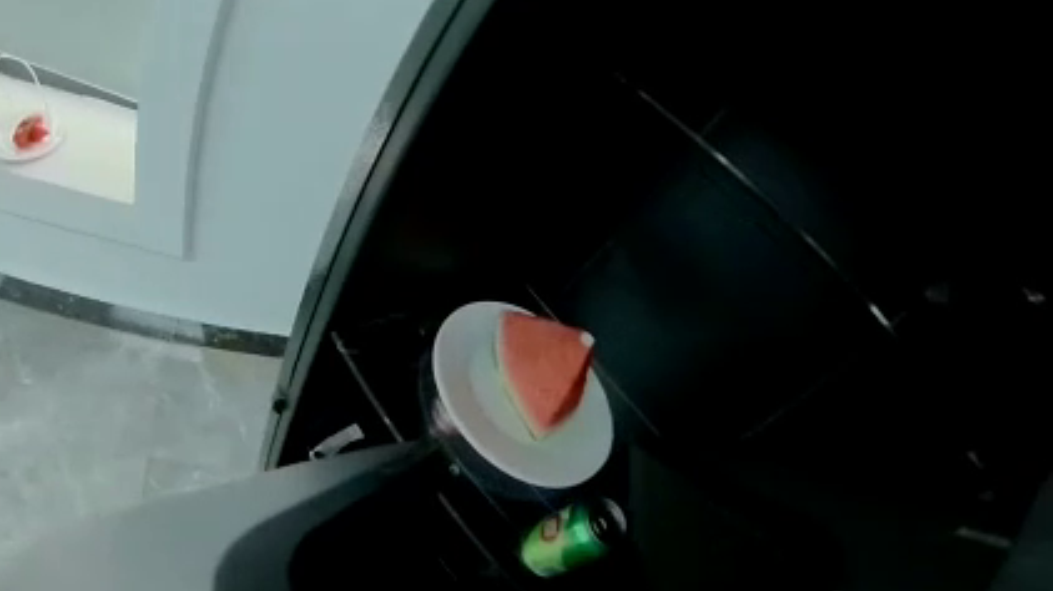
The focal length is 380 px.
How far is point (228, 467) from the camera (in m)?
0.57
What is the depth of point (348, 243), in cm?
19.0
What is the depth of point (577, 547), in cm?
32.2
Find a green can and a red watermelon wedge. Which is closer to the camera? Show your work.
Green can: at (565, 542), depth ≈ 33.4 cm
Red watermelon wedge: at (545, 365), depth ≈ 24.9 cm
Depths: 24.9 < 33.4
Answer: red watermelon wedge
